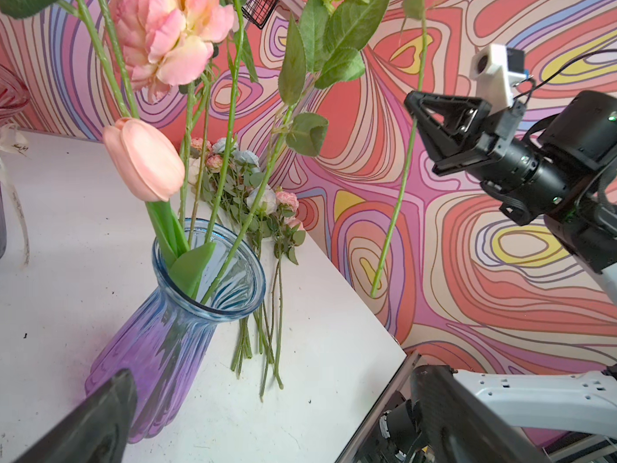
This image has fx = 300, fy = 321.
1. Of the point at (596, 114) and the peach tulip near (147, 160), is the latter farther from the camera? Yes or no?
No
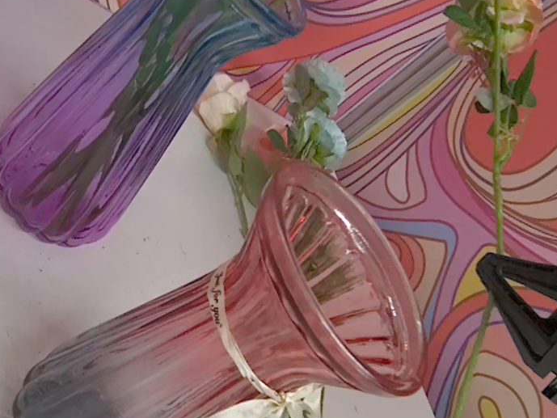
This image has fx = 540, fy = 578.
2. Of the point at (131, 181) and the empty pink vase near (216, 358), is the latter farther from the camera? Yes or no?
No
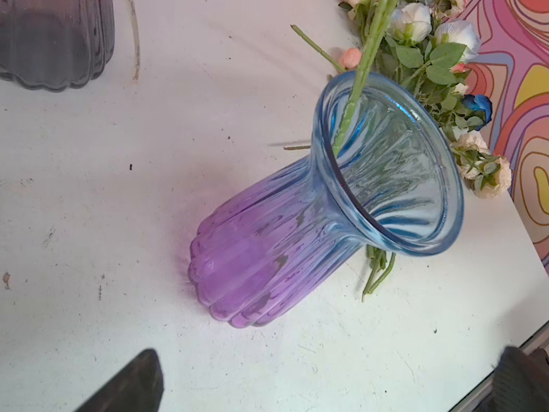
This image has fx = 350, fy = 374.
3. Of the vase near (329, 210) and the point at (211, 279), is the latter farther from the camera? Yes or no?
Yes
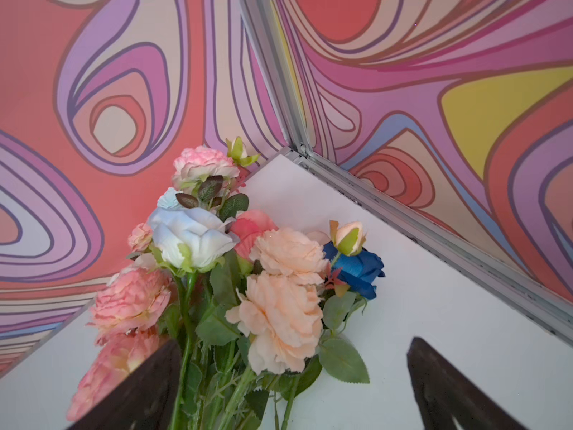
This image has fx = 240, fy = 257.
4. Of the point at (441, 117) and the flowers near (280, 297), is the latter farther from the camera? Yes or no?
No
